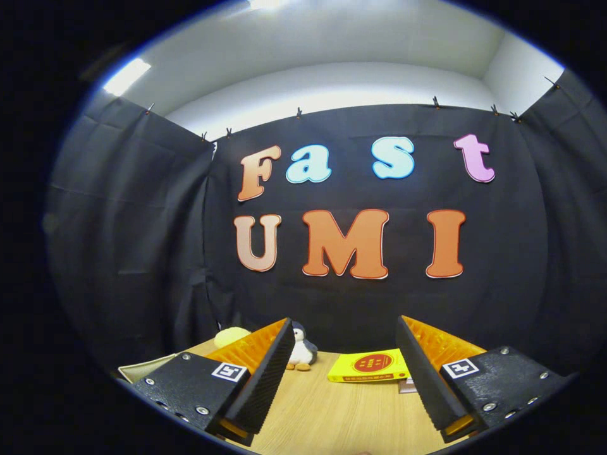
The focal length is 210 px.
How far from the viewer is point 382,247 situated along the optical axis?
0.729m

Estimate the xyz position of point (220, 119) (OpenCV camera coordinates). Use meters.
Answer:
(-0.793, -1.083, 1.505)

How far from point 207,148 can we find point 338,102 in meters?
0.949

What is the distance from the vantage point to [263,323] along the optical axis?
95.2cm

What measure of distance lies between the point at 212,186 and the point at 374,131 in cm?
101.8

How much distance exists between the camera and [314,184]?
0.904 metres

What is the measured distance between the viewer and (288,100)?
1.218 meters

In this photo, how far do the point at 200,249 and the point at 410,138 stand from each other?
4.243 ft

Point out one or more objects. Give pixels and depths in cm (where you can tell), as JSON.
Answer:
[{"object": "yellow box", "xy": [368, 367], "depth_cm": 45.7}, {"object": "wooden table", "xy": [324, 411]}, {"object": "small plush penguin", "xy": [302, 351], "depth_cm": 58.6}]

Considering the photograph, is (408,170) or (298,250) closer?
(408,170)

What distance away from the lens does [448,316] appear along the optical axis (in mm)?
575

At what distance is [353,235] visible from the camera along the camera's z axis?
30.86 inches

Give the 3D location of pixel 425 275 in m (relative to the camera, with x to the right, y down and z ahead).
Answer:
(0.442, 0.202, 0.645)

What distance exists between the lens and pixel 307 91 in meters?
1.178

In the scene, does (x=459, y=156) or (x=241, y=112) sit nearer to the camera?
(x=459, y=156)

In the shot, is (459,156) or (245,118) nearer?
(459,156)

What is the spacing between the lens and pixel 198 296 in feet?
3.462

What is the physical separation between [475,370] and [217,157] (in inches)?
61.26
